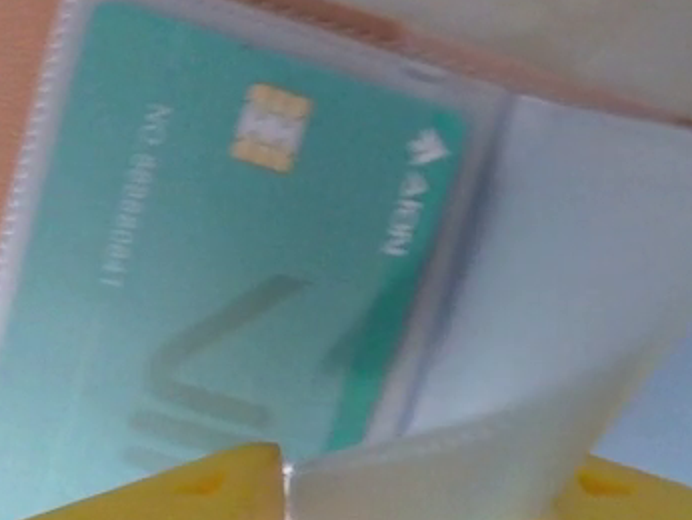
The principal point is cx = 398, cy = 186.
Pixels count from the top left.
Please provide the camera-relative position of the teal card as an (x, y, z) triple in centimeters, using the convention x right, y down, z forward.
[-2.3, 0.5, 11.0]
